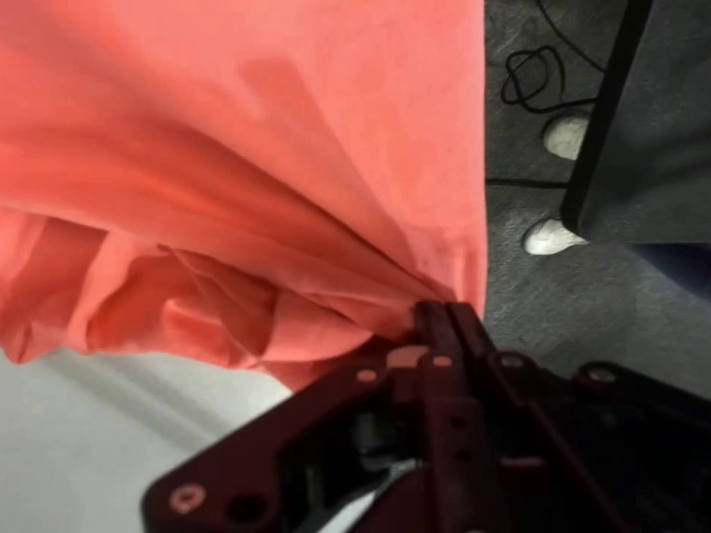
Find the distance between the spot at column 541, row 50 and the spot at column 195, row 119. [centimetres] 101.8
Is the spot at column 195, row 119 nearer to the point the photo was taken from than the spot at column 674, row 240? Reply YES or NO. YES
I'd like to know the distance between the spot at column 130, row 57 and the spot at column 155, row 426. [centimetres] 22.3
What's nearer the camera in this picture, the spot at column 130, row 57 or the spot at column 155, row 426? spot at column 130, row 57
the depth at the spot at column 541, row 50? [centimetres] 103.1
distance camera the spot at column 568, row 363
[centimetres] 148.5
distance from camera to the spot at column 404, row 280? [centimetres] 18.1
Tell me the distance between the spot at column 568, row 363 and the spot at column 674, row 240. [centimetres] 126.2
